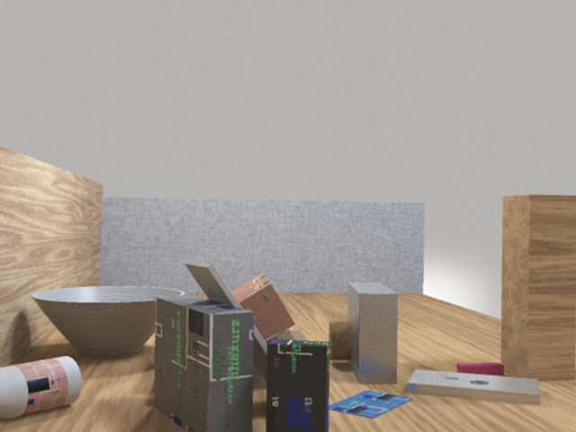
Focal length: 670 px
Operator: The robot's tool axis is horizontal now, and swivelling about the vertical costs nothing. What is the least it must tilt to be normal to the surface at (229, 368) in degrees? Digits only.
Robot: 0
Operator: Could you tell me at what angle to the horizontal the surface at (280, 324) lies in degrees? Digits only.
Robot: 90
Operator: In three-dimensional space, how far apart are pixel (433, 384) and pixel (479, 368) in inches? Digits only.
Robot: 4
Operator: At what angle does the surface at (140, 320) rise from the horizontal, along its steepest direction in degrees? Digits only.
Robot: 53
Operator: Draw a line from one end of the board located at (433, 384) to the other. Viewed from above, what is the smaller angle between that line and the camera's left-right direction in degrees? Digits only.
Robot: 18
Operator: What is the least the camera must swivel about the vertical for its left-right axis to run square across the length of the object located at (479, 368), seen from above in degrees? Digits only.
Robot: 82
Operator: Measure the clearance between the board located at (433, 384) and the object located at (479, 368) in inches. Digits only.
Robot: 1
